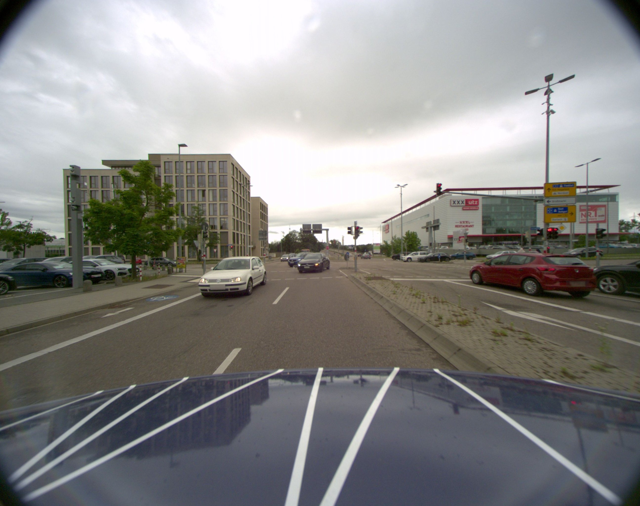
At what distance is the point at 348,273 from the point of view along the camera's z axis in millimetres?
15359

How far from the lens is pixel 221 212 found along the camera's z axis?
185 feet

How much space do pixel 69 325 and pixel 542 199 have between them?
25.1 metres

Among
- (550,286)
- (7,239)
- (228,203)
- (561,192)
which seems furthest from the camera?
(228,203)

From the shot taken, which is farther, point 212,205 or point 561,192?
point 212,205

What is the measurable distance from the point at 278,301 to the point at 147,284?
30.2 ft

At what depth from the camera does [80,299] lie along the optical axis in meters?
8.48

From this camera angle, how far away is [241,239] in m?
64.1

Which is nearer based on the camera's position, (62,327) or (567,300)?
(62,327)

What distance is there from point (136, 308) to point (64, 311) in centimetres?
175

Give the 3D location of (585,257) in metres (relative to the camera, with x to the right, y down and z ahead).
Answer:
(32.72, 0.27, 27.86)

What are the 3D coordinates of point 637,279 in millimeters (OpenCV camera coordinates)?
(10472, 785, 7434)

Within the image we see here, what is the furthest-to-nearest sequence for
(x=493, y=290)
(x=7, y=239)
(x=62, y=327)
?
1. (x=7, y=239)
2. (x=493, y=290)
3. (x=62, y=327)

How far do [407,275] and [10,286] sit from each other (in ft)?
65.8

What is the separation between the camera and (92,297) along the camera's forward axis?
880 centimetres

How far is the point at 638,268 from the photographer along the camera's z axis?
739cm

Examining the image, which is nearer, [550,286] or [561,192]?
[550,286]

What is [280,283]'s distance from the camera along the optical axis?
1203 cm

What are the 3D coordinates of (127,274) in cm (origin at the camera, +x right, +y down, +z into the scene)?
(-1115, 109, 1296)

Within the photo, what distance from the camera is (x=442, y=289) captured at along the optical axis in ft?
30.3

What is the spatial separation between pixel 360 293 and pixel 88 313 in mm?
8502

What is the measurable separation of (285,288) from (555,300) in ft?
32.4

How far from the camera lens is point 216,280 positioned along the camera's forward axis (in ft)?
25.4
